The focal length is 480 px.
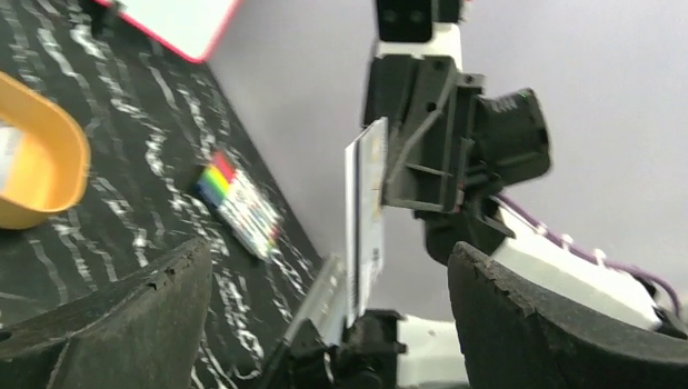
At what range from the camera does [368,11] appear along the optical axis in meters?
0.695

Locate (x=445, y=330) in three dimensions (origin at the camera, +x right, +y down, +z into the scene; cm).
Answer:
(11.2, 15.1, 53.8)

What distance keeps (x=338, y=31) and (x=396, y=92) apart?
44.9 centimetres

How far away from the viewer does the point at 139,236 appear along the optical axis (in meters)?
0.468

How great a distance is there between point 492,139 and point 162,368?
1.061 ft

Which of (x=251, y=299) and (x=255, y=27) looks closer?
(x=251, y=299)

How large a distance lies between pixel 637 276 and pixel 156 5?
2.042ft

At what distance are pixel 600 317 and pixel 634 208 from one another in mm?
744

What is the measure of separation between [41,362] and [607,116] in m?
0.754

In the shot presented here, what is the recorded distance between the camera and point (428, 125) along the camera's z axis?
0.285 metres

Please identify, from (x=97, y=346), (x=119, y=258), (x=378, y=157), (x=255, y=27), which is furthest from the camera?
(x=255, y=27)

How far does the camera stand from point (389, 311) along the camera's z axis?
55.9 cm

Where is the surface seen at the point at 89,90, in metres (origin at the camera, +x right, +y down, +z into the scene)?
(-0.262, -0.107, 0.486)

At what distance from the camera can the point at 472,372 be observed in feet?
0.392

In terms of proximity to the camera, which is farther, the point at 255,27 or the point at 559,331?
the point at 255,27

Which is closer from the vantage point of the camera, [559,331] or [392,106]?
[559,331]

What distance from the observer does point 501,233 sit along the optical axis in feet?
1.358

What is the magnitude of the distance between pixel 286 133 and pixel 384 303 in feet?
1.145

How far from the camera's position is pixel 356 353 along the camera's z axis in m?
0.520

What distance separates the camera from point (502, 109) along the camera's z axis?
0.377 meters

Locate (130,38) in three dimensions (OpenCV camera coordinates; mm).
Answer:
(-265, -194, 586)

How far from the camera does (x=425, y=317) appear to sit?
86.0 centimetres

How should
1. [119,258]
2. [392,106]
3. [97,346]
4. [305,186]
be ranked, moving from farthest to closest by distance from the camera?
[305,186]
[119,258]
[392,106]
[97,346]
